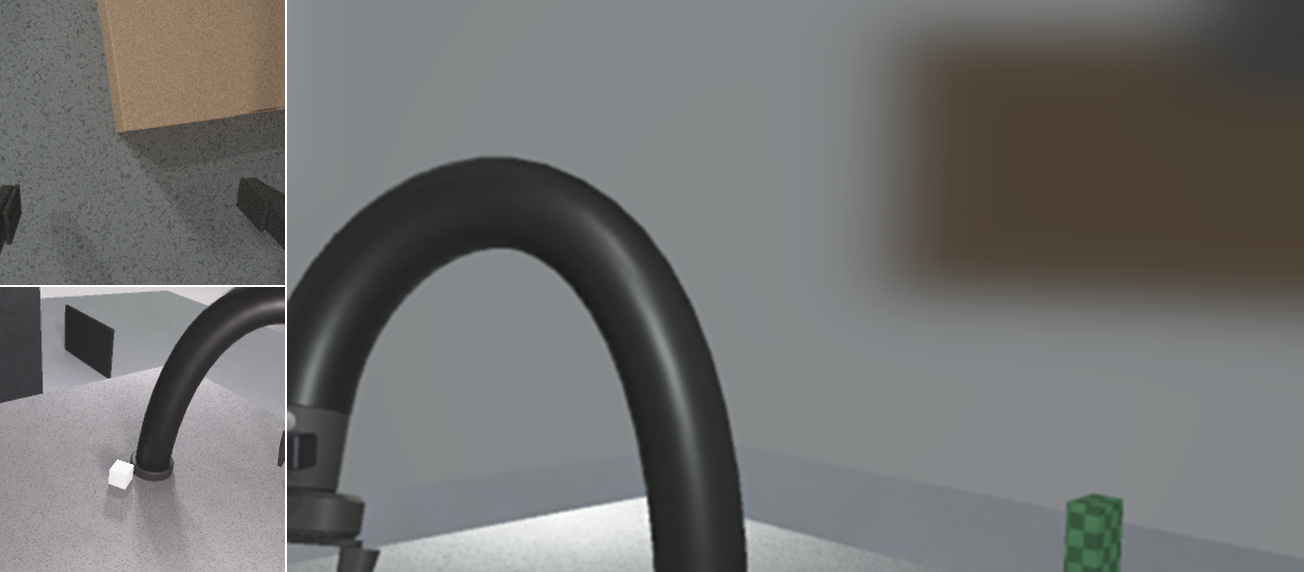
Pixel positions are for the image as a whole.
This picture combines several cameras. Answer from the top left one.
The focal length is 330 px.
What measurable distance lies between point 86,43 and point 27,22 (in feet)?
0.119

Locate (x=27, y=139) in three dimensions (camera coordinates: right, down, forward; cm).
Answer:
(-6.2, -0.2, 17.0)

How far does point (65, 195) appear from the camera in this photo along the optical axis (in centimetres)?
17.4

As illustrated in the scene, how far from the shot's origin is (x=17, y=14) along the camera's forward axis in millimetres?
168

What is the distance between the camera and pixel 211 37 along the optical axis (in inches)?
5.76

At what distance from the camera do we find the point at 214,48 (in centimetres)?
14.7

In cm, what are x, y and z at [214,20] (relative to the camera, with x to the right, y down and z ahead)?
(3.6, -5.6, 14.7)

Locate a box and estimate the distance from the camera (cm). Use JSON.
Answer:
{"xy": [205, 14], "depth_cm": 14.6}

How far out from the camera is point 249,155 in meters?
0.192

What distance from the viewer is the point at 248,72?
5.89 inches

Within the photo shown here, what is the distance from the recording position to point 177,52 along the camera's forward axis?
14.3cm

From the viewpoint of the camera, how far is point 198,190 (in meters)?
0.186
